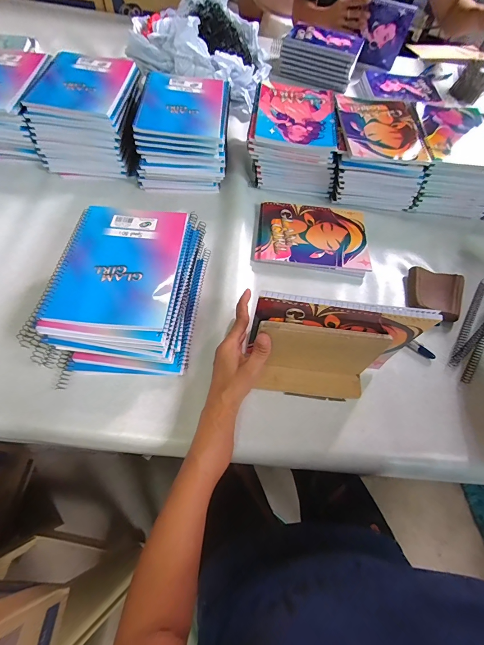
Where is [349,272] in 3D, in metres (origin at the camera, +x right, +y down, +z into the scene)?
(0.190, -0.088, 0.543)

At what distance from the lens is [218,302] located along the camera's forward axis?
1.628 ft

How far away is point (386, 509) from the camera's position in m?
1.149

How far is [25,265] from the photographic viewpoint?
502mm

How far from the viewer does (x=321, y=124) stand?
1.925 feet

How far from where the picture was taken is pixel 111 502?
3.475 feet

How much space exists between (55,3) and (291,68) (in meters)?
0.853

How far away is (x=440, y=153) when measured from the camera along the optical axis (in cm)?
56.7

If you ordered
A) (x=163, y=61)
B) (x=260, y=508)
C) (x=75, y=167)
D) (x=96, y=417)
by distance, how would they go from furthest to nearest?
(x=163, y=61) > (x=75, y=167) > (x=260, y=508) > (x=96, y=417)

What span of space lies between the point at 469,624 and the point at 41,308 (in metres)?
0.472

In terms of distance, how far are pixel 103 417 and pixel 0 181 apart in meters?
0.548

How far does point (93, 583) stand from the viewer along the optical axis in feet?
2.728

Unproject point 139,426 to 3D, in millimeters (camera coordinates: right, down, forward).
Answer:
(-131, 134, 396)

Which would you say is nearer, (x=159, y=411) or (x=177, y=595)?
(x=177, y=595)

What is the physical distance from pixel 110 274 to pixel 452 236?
2.140 ft

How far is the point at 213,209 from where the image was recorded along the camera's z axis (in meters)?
0.613

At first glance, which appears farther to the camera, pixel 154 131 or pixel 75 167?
pixel 75 167

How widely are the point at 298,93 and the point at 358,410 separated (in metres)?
0.634

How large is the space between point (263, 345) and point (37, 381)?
0.301 meters

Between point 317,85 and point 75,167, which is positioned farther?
point 317,85

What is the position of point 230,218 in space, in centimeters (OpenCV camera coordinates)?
(-2.3, -20.2, 59.5)

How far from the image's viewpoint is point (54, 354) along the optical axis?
392 mm

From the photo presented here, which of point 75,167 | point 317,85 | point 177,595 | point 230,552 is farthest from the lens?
point 317,85
